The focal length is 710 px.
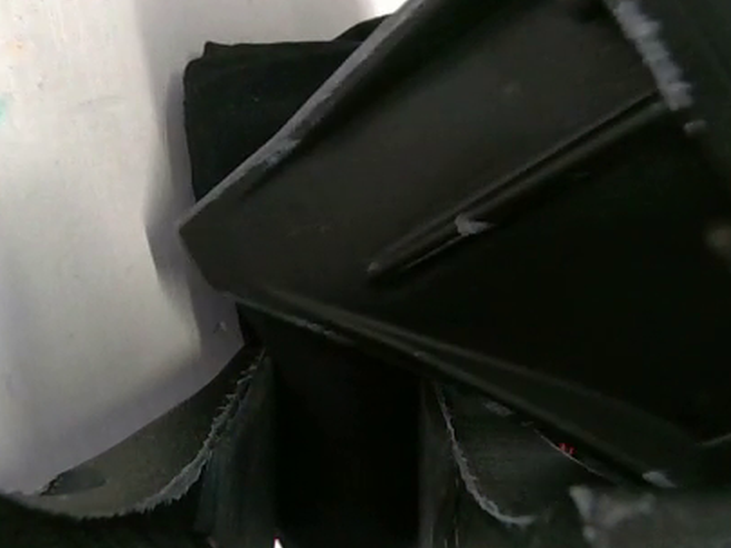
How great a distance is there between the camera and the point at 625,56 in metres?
0.069

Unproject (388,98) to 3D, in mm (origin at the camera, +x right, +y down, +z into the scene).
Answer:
(3, -22, 86)

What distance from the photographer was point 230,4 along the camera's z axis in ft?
0.416

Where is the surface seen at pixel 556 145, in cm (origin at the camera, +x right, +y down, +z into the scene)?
(2.1, -1.4, 7.6)

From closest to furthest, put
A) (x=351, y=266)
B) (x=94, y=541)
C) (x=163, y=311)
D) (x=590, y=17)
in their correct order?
(x=94, y=541) < (x=590, y=17) < (x=351, y=266) < (x=163, y=311)

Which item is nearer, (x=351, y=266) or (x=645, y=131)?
(x=645, y=131)

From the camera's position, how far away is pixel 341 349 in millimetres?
121

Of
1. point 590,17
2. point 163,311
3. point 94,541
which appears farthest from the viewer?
point 163,311

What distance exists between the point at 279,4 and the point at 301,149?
5.7 centimetres

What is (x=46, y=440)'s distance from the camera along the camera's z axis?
4.48 inches

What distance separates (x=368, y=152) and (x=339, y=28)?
0.249ft

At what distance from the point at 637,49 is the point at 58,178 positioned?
3.27 inches

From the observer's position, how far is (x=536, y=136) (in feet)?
0.254

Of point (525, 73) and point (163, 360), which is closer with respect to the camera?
point (525, 73)

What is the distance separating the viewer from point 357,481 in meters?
0.126

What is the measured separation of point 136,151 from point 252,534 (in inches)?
2.46

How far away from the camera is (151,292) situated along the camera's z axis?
0.412 feet

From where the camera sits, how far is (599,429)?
8.5 cm

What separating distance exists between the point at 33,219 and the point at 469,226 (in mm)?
64

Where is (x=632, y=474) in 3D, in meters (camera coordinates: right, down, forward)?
(0.032, 0.024, 0.084)

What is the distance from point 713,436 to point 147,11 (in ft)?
0.336

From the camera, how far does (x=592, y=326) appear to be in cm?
8.4
